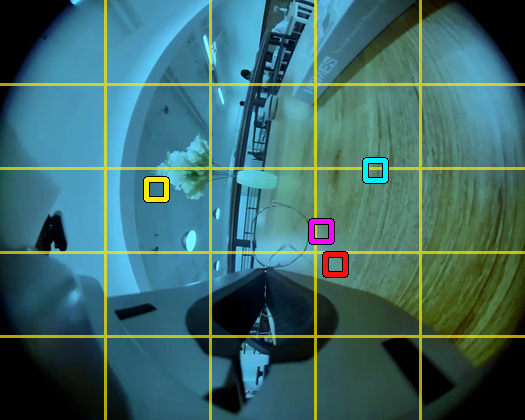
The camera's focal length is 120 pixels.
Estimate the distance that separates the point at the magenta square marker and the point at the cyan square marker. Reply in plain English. The estimated distance from the point at the cyan square marker to the point at the magenta square marker is 0.085 m.
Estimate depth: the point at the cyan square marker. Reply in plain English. Looking through the camera, the point at the cyan square marker is about 0.071 m away.
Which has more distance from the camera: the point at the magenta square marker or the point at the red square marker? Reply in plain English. For the point at the red square marker versus the point at the magenta square marker, the deeper object is the point at the magenta square marker.
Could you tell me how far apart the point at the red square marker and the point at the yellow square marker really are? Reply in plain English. A string stretched from the point at the red square marker to the point at the yellow square marker would measure 4.282 m.
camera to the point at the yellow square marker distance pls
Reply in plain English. The depth of the point at the yellow square marker is 2.919 m.
